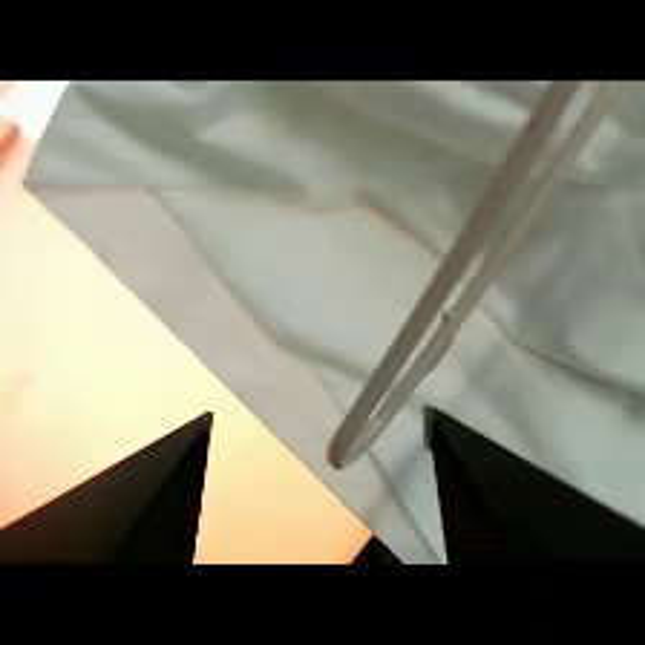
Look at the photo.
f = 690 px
> Estimate depth: the spot at <355, 272>. [meters] Roughly is fine.
~0.35 meters
> Estimate depth: the spot at <361, 534>. [meters] Roughly is fine.
~0.34 meters
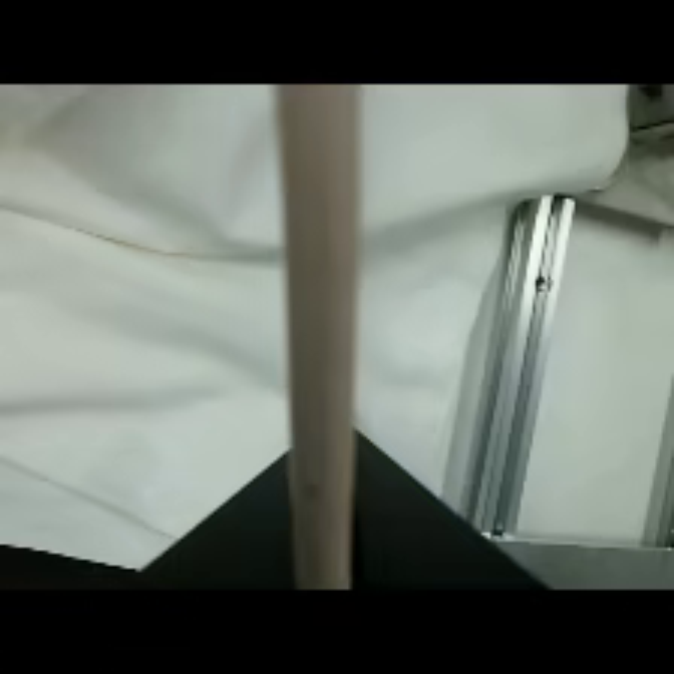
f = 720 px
> Estimate depth: the spot at <55, 434>. [meters] Roughly is fine.
~0.27 meters
> Estimate depth: the spot at <133, 179>. [meters] Roughly is fine.
~0.27 meters
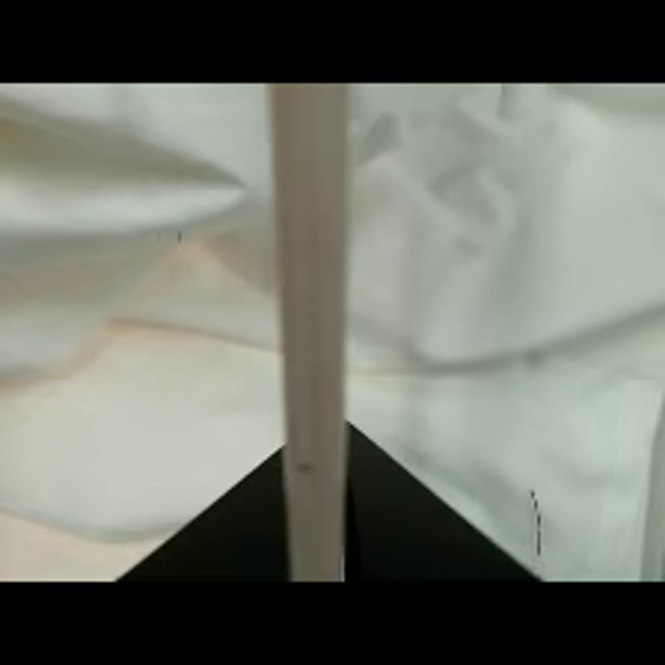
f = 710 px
> Estimate depth: the spot at <224, 431>. [meters] Roughly is fine.
~0.29 meters
> Estimate depth: the spot at <645, 417>. [meters] Roughly is fine.
~0.33 meters
